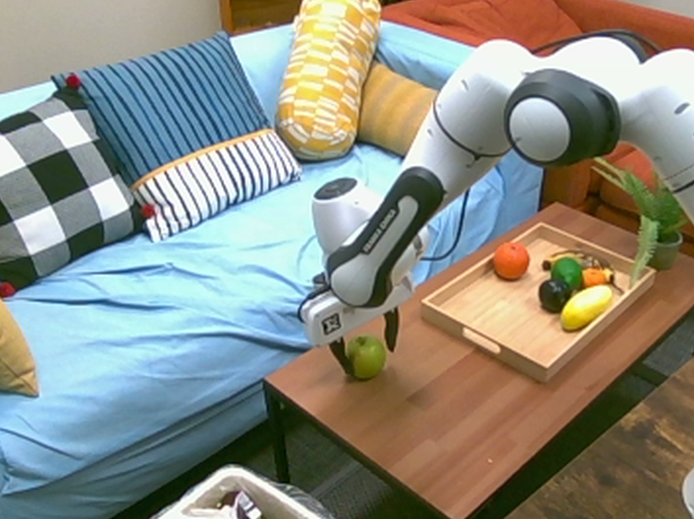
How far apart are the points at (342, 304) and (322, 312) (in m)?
0.036
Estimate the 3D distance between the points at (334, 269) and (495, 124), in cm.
31.3
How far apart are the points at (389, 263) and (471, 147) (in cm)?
19.7
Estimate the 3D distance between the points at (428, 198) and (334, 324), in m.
0.359
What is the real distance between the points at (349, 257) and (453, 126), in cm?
23.9
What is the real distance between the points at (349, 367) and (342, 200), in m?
0.323
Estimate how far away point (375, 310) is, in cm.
128.6
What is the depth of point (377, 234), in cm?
101.8
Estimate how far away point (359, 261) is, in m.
1.050
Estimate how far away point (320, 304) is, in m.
1.221
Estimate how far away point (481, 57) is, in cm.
88.8
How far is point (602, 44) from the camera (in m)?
0.850
